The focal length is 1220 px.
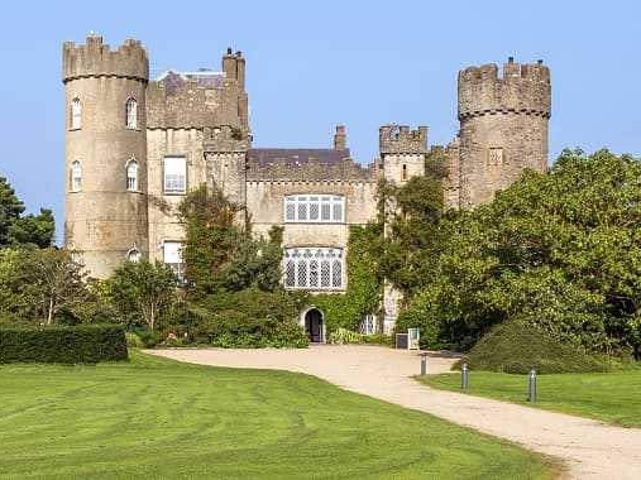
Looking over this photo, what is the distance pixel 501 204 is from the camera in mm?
43331

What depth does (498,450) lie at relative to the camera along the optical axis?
16.4 metres

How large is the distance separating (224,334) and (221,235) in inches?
254

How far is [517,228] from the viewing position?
134 ft

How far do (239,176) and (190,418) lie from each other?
39.3m

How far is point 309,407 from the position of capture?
23418 millimetres

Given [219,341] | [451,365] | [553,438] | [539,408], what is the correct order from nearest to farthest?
1. [553,438]
2. [539,408]
3. [451,365]
4. [219,341]

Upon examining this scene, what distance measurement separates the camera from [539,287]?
38.5 metres

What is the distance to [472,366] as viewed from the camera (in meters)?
37.0

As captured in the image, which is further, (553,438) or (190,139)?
(190,139)

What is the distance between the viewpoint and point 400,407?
2450cm

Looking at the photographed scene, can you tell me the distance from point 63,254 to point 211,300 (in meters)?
6.78

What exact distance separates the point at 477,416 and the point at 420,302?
3039cm

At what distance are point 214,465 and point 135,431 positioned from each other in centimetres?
428

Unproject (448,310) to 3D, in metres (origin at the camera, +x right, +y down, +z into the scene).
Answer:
(4.55, 2.50, 43.44)

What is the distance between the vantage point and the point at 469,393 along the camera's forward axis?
93.2 ft

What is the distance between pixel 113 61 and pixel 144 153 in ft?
15.5

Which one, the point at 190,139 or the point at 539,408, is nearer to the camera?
the point at 539,408

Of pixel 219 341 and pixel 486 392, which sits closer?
pixel 486 392

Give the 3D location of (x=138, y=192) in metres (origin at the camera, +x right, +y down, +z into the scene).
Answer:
(-8.73, -2.28, 58.88)

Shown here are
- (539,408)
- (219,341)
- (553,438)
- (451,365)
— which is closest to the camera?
(553,438)

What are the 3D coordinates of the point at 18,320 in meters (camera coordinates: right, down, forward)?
(-12.44, 3.31, 50.65)

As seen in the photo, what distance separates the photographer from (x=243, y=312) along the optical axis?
53061 mm
